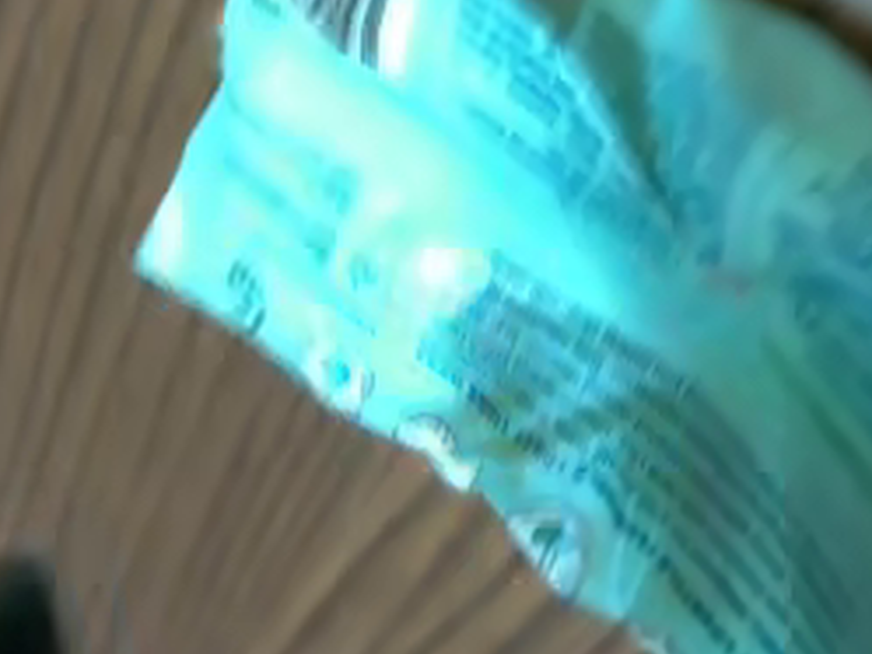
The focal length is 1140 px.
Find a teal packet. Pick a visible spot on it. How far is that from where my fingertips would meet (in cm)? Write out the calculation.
Where the fingertips would meet: at (547, 618), depth: about 9.5 cm
Teal packet: at (751, 327), depth: about 11.3 cm
Ahead = object depth - fingertip depth = 11.3 - 9.5 = 1.8 cm
Right of the fingertips: about 2.0 cm
Down from the fingertips: about -2.2 cm
Distance = sqrt(ahead^2 + right^2 + down^2) = sqrt(1.8^2 + 2.0^2 + (-2.2)^2) = 3.5 cm
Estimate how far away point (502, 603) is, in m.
0.172
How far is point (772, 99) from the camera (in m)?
0.114
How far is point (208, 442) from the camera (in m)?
0.198
